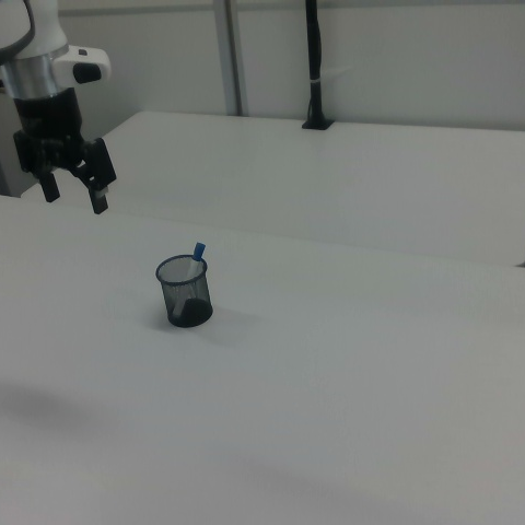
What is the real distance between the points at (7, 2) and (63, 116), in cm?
16.0
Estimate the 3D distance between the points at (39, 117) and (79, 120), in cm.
5.4
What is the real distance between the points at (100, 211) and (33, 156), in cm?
13.3
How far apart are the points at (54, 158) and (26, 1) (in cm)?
21.0
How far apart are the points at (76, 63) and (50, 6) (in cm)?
6.8
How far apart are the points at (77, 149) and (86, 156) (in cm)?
2.0
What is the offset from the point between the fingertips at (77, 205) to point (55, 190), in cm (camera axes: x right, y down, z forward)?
-3.5, -2.2, 1.9
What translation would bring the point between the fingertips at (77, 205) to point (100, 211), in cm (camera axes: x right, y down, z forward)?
3.7, 1.1, -3.1
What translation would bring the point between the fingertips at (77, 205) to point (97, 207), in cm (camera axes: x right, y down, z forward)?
3.5, 0.6, -3.6
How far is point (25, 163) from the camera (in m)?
0.908
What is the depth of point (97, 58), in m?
0.795
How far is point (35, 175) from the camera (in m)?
0.909
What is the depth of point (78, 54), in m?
0.797
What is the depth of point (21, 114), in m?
0.816
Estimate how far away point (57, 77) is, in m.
0.781
